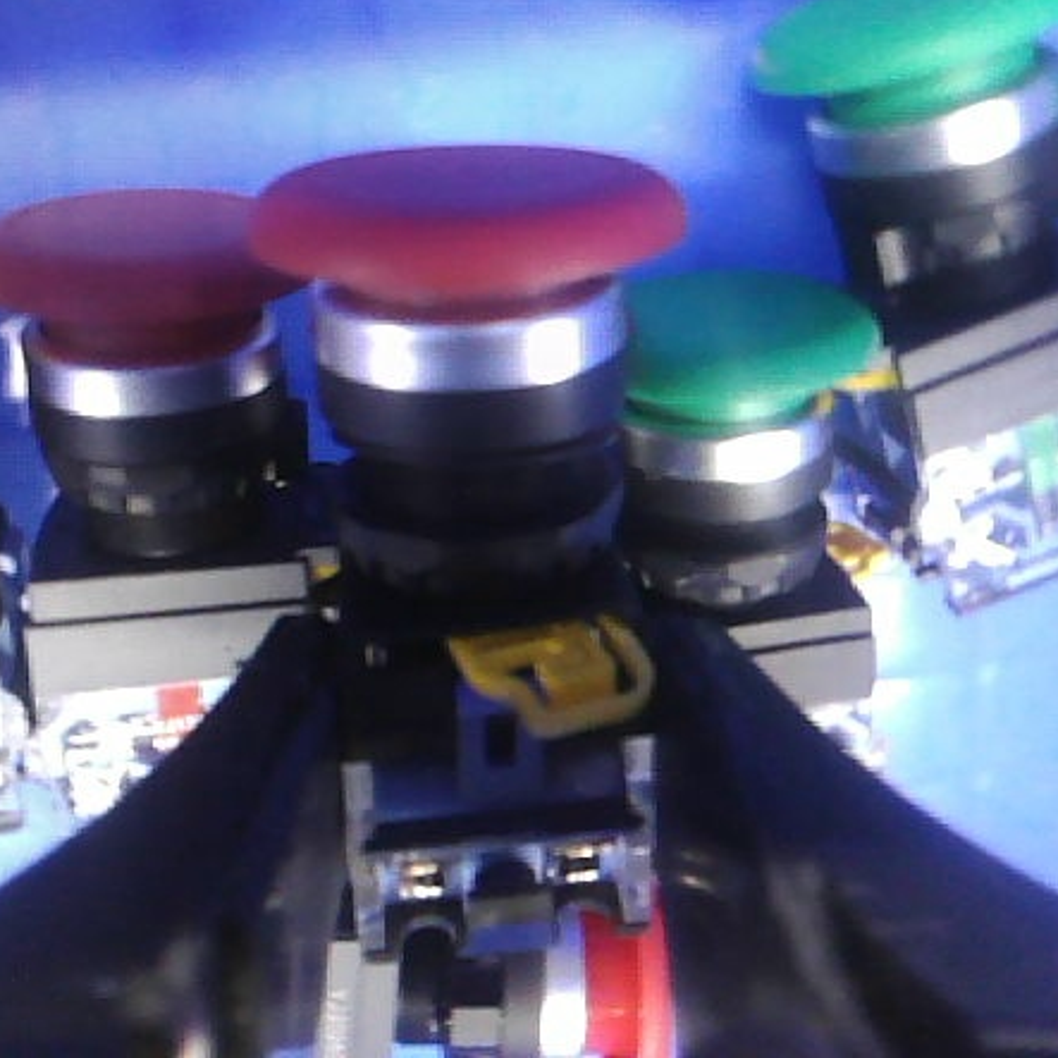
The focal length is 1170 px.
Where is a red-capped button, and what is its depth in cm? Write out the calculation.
Location: (423, 228)
Endpoints: (251, 239), (683, 213)
Size in the image = √((683 − 251)² + (239 − 213)²) = 433 px
Actual size ≈ 3.7 cm
Distance = focal length × actual size ÷ size in the image = 1170 × 3.7 ÷ 433 = 10.0 cm
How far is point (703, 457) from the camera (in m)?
0.131
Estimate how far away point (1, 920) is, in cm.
6.6
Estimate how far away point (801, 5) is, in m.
0.147
